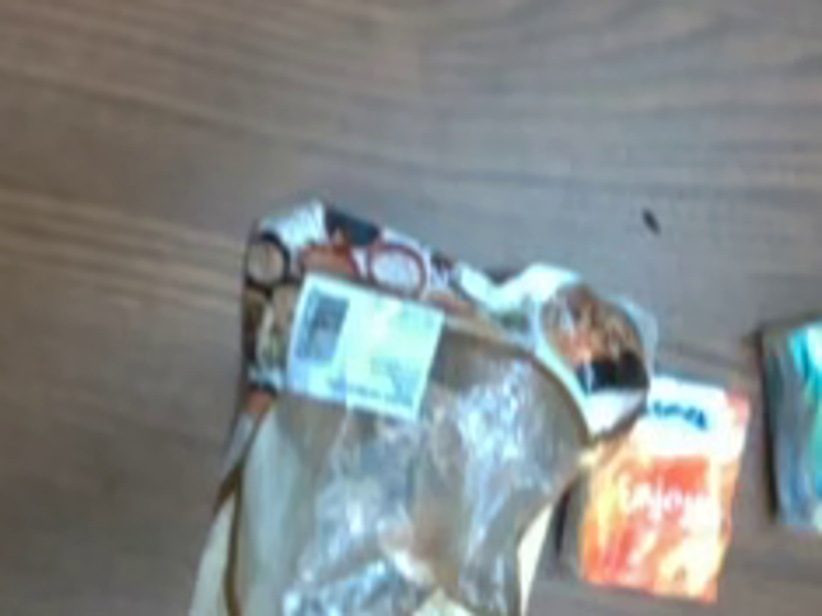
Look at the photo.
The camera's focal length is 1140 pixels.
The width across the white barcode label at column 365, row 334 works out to 1.8 inches.
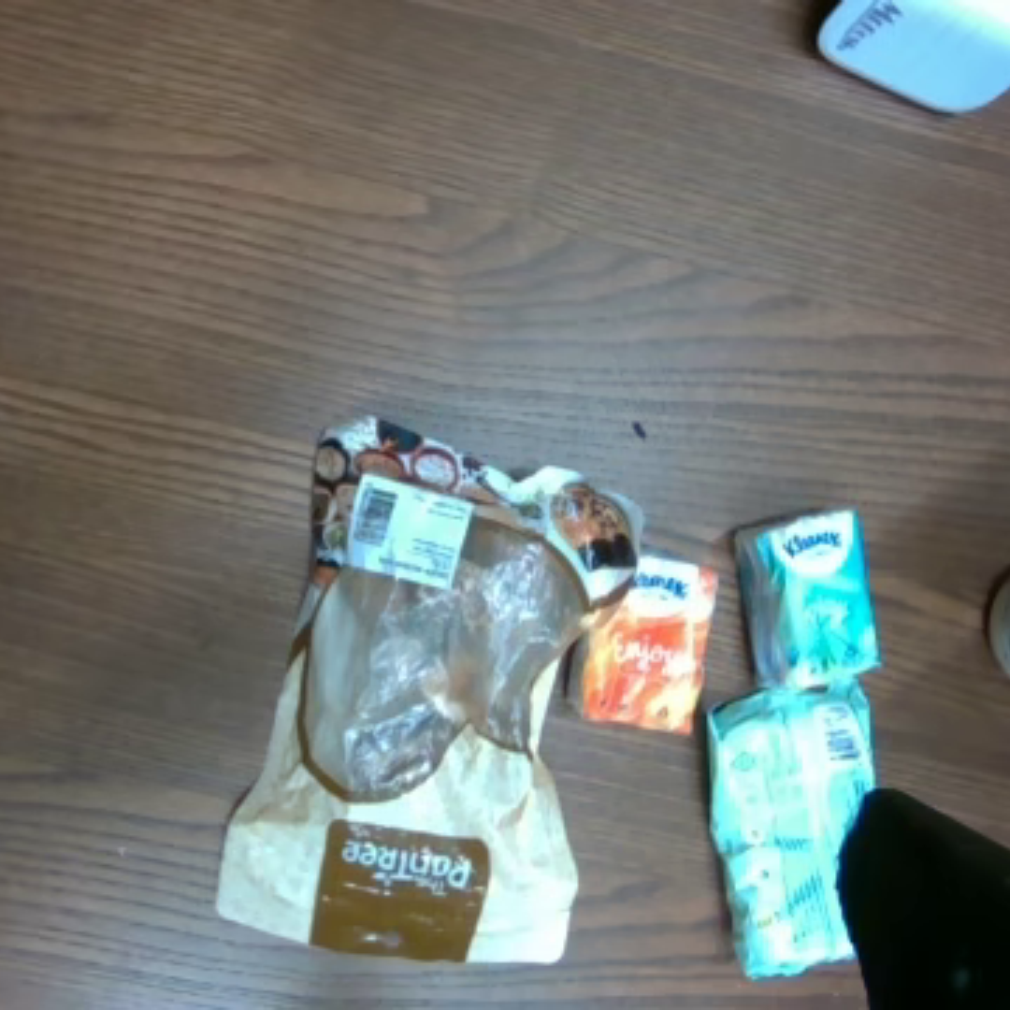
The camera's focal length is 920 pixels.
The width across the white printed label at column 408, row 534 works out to 1.8 inches.
